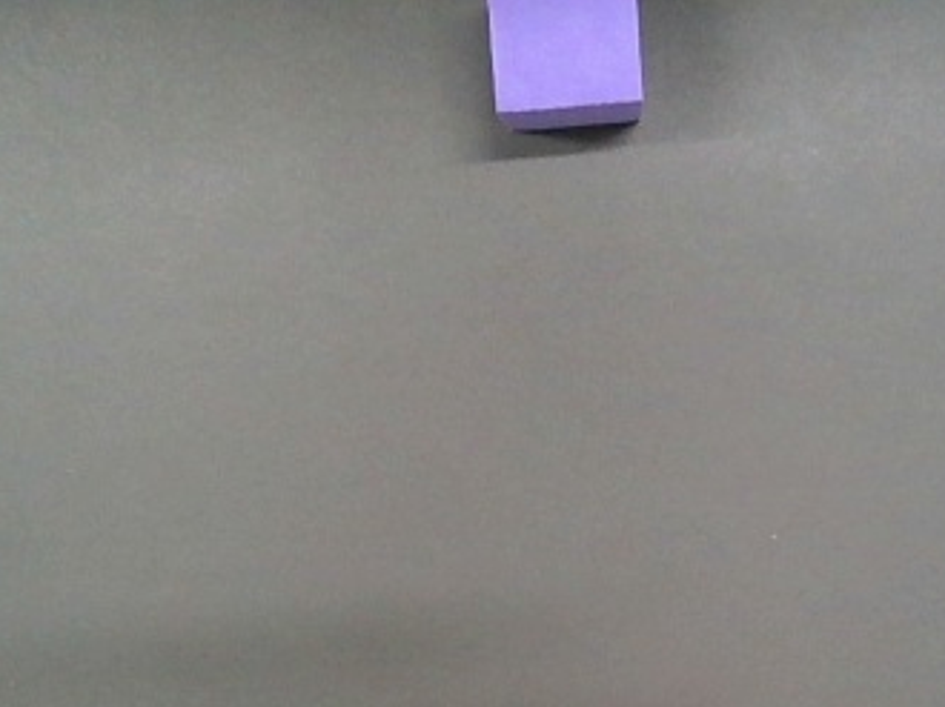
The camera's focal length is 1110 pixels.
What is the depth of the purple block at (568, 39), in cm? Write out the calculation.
Actual size: about 6.0 cm
Endpoints: (490, 46), (636, 34)
Size in the image = sqrt((636 - 490)^2 + (46 - 34)^2) = 146 px
Depth = focal length * actual size / size in the image = 1110 * 6.0 / 146 = 45.6 cm
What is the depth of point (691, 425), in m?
0.544
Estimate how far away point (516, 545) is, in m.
0.560
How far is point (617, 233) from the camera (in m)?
0.528
